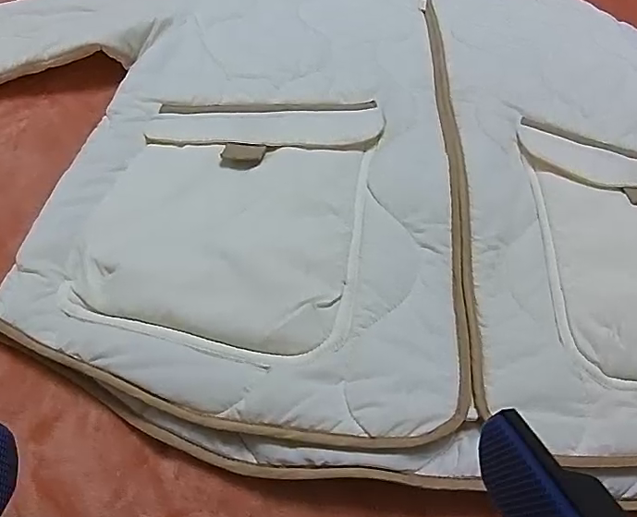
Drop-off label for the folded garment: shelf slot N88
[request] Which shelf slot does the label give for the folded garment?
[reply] The label gives shelf slot N88.
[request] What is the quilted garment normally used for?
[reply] Wearing to keep warm
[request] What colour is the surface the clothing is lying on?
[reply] The surface is orange.
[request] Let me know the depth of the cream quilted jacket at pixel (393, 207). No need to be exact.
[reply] approx. 35 cm
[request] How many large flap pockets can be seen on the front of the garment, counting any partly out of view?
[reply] There are two large flap pockets.
